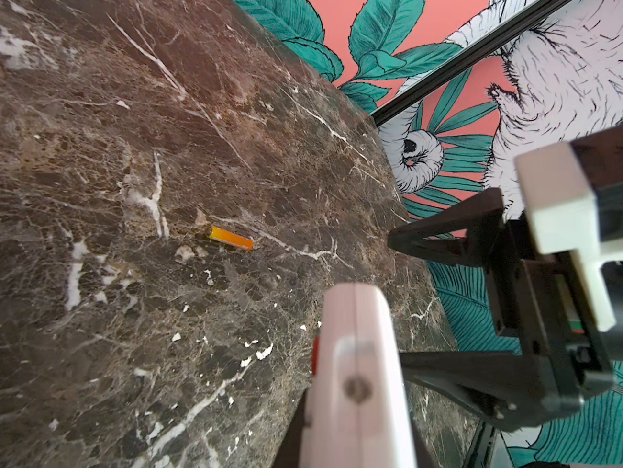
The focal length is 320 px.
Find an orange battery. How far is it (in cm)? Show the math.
Pixel: (223, 235)
Opposite edges: (209, 231), (252, 246)
Size in pixels = √((252 − 209)² + (246 − 231)²) = 46 px
Actual size ≈ 4.1 cm
Distance = focal length × actual size ÷ size in pixels = 320 × 4.1 ÷ 46 = 28.5 cm
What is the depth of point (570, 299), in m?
0.163
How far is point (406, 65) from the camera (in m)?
0.801
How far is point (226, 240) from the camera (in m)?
0.281
